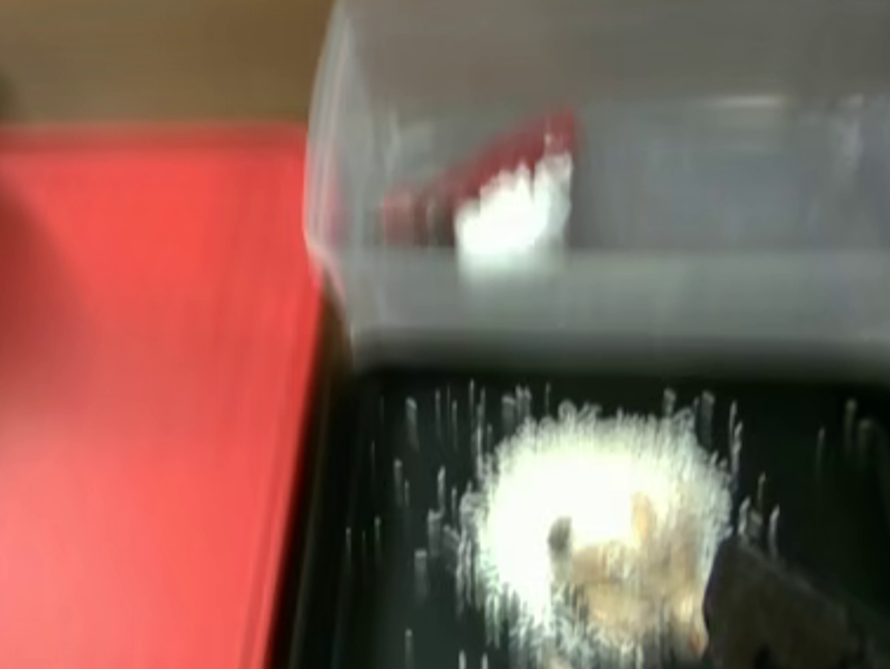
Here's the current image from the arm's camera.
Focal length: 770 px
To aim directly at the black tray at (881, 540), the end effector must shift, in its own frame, down.
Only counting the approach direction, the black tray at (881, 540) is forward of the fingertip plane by 185 mm.
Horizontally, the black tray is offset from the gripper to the right.
